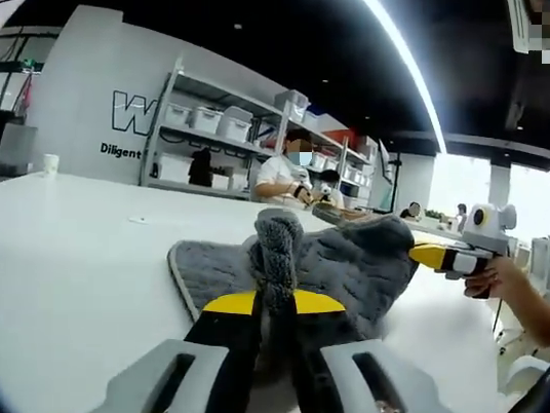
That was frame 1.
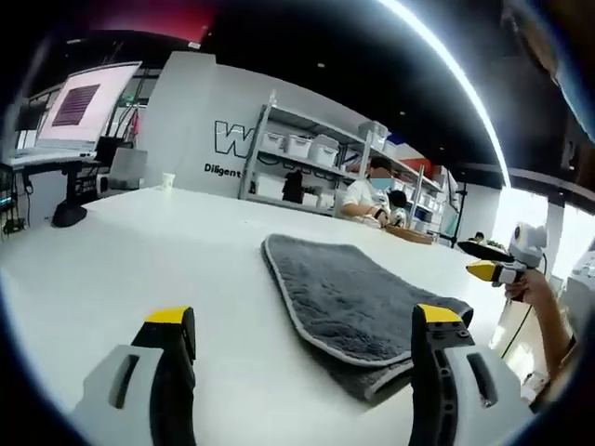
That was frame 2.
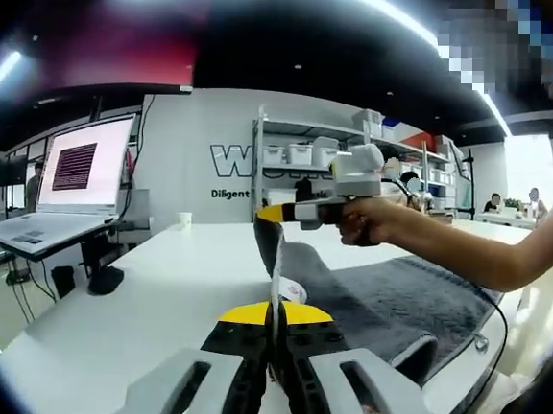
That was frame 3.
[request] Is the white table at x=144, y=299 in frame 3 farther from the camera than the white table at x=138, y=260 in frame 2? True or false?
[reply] True
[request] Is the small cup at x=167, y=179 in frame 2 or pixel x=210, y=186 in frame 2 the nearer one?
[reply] The small cup at x=167, y=179 in frame 2
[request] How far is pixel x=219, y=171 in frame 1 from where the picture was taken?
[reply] Roughly 2.95 meters
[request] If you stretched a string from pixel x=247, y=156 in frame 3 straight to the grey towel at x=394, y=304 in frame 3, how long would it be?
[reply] Roughly 2.82 meters
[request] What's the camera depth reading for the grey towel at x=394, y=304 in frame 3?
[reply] Roughly 0.26 meters
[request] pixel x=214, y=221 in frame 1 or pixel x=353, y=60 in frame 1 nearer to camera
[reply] Pixel x=214, y=221 in frame 1
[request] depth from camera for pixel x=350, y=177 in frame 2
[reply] Roughly 2.68 meters
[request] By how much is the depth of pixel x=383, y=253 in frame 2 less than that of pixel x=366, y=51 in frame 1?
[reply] 1.47 meters
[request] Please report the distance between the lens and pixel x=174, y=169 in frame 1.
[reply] Roughly 2.15 meters
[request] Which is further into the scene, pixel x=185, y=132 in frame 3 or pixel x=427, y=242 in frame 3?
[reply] Pixel x=185, y=132 in frame 3
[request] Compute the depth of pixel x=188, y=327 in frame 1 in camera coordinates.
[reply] Roughly 0.15 meters
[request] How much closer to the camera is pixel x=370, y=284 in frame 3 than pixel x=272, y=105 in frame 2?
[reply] 1.66 meters
